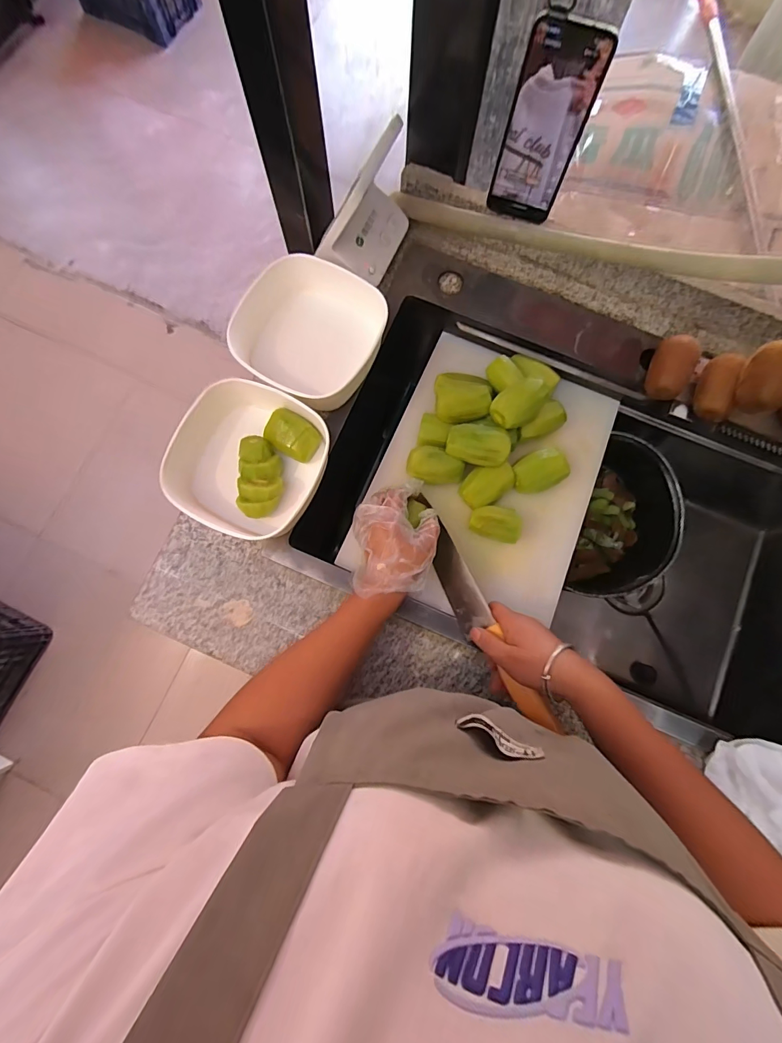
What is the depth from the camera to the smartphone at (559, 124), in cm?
43.7
